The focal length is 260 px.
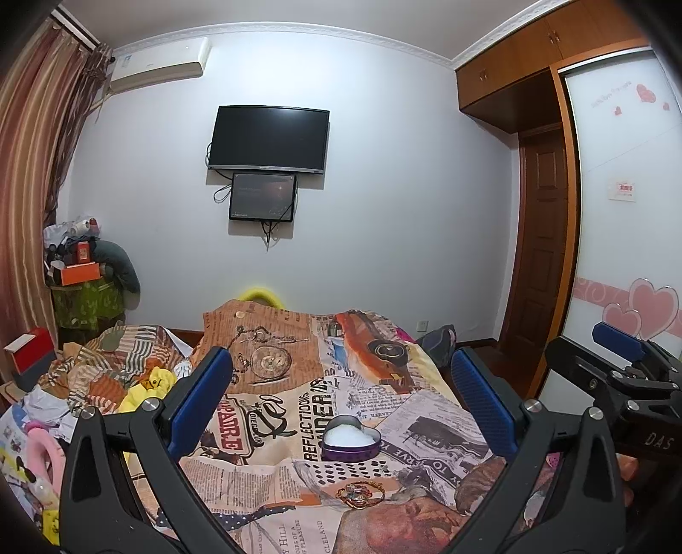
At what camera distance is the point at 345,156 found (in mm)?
1582

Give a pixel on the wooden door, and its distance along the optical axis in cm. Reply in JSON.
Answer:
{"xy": [541, 239], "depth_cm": 162.7}

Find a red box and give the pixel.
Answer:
(30, 354)

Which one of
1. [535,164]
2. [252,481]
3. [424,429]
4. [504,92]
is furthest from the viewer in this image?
[535,164]

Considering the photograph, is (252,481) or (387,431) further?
(387,431)

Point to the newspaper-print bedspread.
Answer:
(299, 384)

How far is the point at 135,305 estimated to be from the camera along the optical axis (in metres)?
1.420

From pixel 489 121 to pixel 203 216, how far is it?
92.82 inches

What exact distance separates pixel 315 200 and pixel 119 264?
52.64 inches

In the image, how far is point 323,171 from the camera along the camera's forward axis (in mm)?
1517

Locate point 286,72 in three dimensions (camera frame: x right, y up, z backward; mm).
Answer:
(-377, 1390, -1377)

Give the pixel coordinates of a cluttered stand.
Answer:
(81,290)

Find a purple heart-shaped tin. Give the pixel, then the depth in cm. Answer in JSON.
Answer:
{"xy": [351, 442], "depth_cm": 37.0}

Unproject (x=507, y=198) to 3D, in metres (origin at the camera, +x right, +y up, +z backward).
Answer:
(1.469, 0.675, -1.918)

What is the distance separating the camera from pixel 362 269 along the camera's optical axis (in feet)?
5.722

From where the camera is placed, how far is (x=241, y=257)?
1.554 metres

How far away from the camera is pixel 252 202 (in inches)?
56.69

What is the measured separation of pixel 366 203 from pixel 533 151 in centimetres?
158.6

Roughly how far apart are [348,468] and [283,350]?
1.670 feet

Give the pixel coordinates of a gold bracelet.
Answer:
[360, 494]

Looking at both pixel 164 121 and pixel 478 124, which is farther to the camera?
pixel 478 124

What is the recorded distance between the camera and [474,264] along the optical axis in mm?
1948

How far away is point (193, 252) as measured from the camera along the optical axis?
4.835 ft
